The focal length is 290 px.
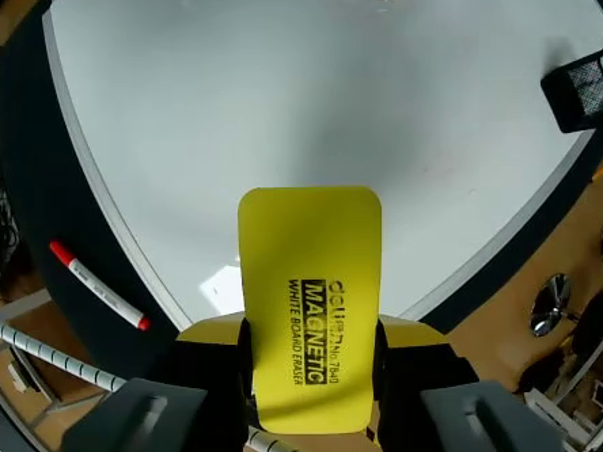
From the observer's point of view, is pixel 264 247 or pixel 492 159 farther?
pixel 492 159

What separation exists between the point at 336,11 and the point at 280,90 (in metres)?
0.10

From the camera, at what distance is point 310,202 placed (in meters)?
0.09

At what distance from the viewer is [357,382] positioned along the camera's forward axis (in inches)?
3.62

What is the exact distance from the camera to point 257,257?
0.09 metres

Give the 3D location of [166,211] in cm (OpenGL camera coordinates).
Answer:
(-11.5, 1.0, -22.5)

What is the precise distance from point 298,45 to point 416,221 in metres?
0.18

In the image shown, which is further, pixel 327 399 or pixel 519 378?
pixel 519 378

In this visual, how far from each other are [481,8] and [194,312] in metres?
0.43

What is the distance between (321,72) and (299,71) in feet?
0.06

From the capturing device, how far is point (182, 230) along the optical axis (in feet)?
0.74

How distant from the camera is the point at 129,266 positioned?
0.23m

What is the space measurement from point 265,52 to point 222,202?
13.3 cm

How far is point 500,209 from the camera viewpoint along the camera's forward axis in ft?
0.76

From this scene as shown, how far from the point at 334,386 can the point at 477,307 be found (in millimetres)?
235

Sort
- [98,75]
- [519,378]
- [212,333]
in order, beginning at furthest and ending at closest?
[519,378], [98,75], [212,333]

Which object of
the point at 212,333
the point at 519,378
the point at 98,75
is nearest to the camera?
the point at 212,333

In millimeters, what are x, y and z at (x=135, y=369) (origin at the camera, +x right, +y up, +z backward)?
(-185, -166, -252)

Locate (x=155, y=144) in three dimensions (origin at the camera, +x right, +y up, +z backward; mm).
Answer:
(-127, 67, -217)

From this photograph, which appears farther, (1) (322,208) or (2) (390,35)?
(2) (390,35)

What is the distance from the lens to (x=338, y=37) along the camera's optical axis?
20.7cm

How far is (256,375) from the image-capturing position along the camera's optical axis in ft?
0.30

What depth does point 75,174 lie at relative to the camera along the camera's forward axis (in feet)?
0.72
